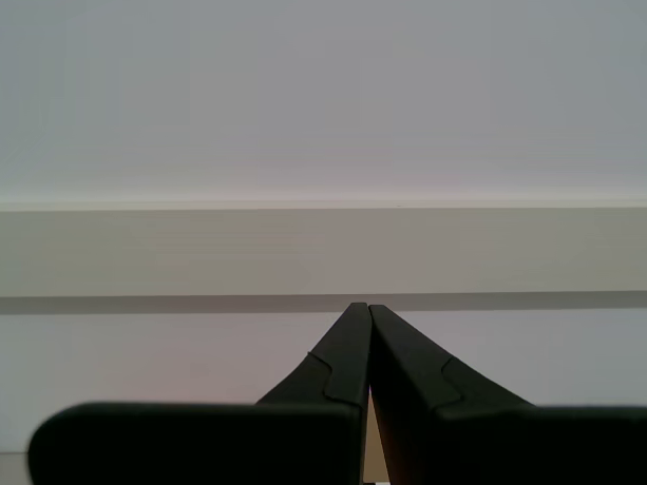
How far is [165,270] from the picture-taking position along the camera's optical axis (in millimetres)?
458

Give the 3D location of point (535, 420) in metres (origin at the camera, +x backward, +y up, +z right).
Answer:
(-0.034, -0.015, 0.018)

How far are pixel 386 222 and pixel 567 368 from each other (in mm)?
338

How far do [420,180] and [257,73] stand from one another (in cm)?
19.8

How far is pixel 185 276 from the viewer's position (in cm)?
46.2

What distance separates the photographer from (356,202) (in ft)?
1.420

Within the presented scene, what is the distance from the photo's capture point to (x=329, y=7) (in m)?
0.383

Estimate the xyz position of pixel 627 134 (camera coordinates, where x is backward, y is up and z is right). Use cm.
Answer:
(-41.2, 11.2, 31.4)

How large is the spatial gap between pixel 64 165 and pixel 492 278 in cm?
48.1

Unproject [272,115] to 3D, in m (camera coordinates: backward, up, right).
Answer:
(-0.415, 0.128, -0.051)

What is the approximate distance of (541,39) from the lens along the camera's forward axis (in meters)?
0.387

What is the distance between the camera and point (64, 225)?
1.452 feet

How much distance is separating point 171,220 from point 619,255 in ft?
1.620

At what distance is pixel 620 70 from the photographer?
0.393m

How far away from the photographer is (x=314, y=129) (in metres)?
0.418

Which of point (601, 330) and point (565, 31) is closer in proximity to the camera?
point (565, 31)

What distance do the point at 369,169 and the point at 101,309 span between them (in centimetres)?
37.1

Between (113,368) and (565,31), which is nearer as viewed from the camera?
(565,31)

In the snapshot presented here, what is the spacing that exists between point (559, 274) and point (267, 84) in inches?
14.82

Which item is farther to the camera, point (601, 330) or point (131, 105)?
point (601, 330)

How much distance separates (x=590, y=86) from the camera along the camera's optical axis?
0.398 metres
